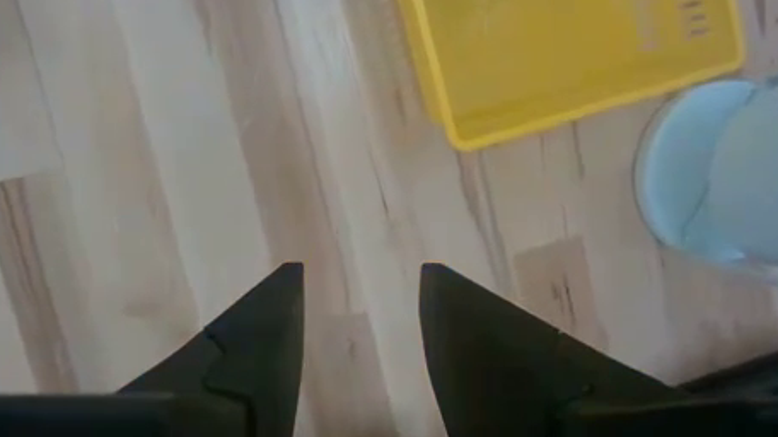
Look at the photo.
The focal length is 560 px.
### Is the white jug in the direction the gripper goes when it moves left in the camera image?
no

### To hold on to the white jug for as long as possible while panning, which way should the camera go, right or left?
right

